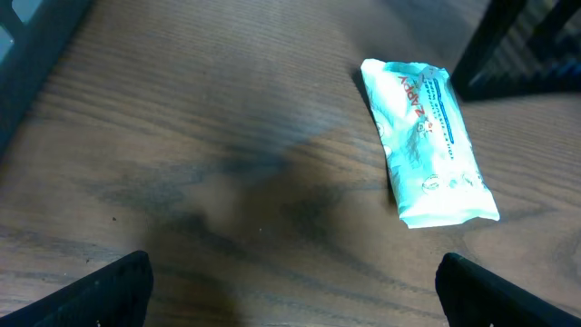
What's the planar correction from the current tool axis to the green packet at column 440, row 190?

3.6 in right, 0.9 in down

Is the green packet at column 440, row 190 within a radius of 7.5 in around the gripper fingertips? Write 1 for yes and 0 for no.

1

